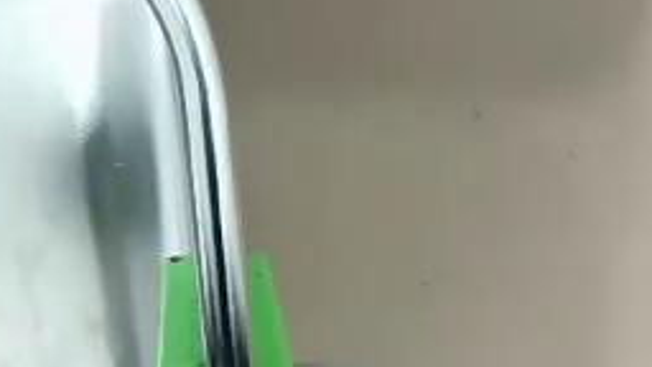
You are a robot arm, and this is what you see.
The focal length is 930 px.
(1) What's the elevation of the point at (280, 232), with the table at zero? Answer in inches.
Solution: 0.0 inches
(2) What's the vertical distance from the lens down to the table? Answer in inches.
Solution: 5.7 inches
